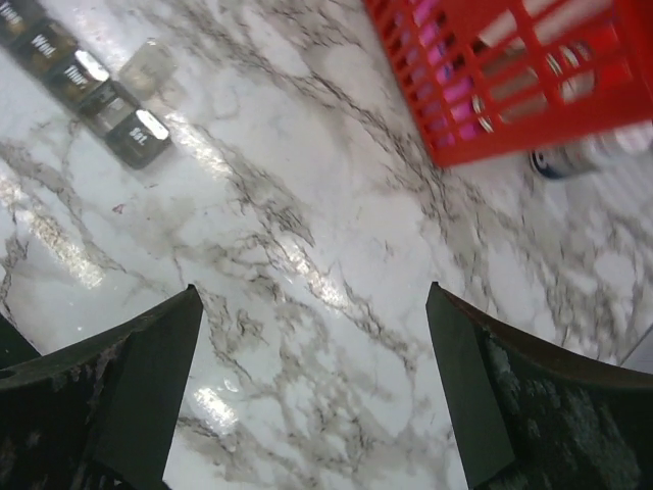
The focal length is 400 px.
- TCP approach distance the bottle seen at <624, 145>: 17.3 cm.
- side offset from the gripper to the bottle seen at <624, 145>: Right 23.5 cm.
